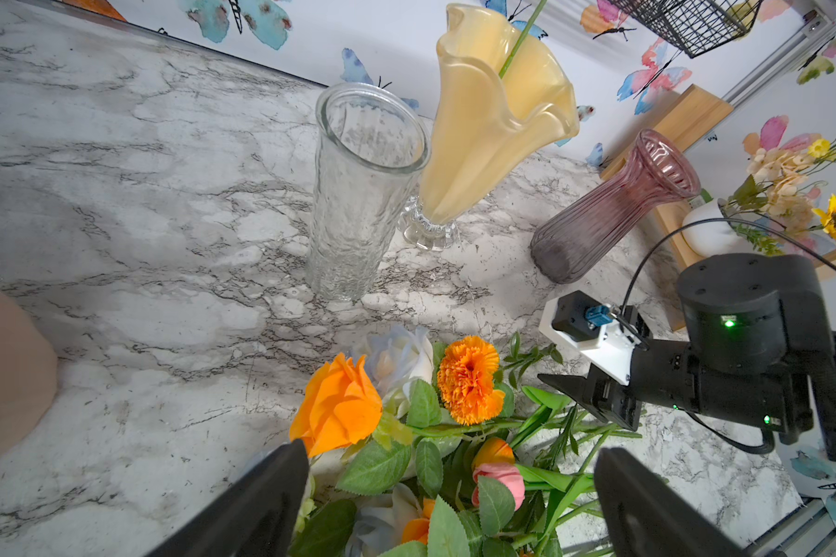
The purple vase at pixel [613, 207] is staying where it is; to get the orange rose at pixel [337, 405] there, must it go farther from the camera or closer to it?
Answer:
farther
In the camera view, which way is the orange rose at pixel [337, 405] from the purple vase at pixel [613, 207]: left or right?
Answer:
left
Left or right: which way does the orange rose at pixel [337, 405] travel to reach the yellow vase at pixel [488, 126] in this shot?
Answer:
right
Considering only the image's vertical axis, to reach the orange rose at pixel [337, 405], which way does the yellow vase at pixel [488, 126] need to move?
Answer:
down
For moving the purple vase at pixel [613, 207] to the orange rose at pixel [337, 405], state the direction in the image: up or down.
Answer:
down
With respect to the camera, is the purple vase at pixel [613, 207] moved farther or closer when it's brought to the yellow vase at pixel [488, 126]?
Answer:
closer
